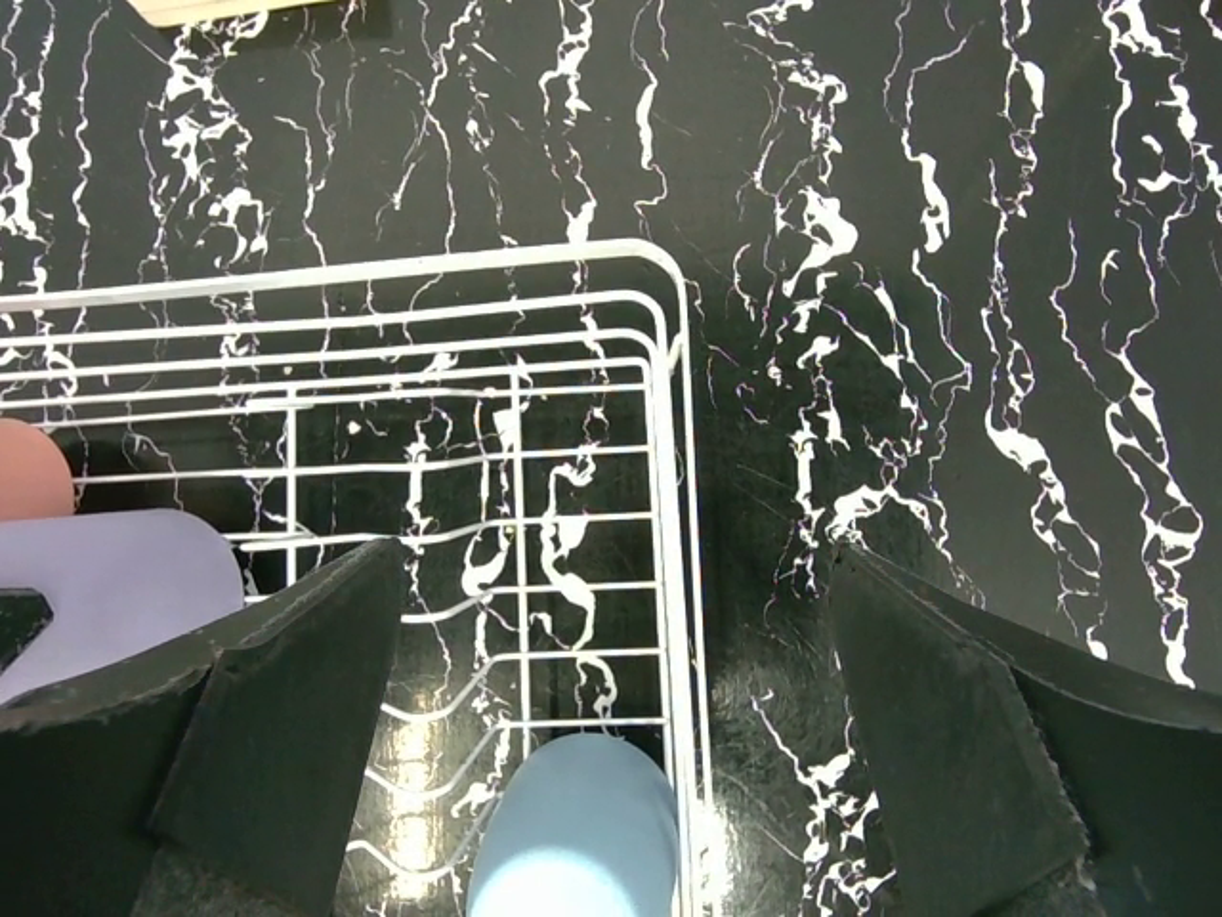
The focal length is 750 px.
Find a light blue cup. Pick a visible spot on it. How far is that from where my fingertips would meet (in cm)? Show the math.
Where the fingertips would meet: pixel (609, 564), depth: about 14.9 cm
Light blue cup: pixel (583, 830), depth: about 22.8 cm
Forward = object depth - fingertip depth = 22.8 - 14.9 = 7.9 cm
Right of the fingertips: about -0.9 cm
Down from the fingertips: about 9.2 cm
Straight-line distance = sqrt(forward^2 + right^2 + down^2) = sqrt(7.9^2 + (-0.9)^2 + 9.2^2) = 12.2 cm
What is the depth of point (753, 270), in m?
0.374
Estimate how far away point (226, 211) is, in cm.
40.4
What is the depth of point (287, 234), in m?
0.398
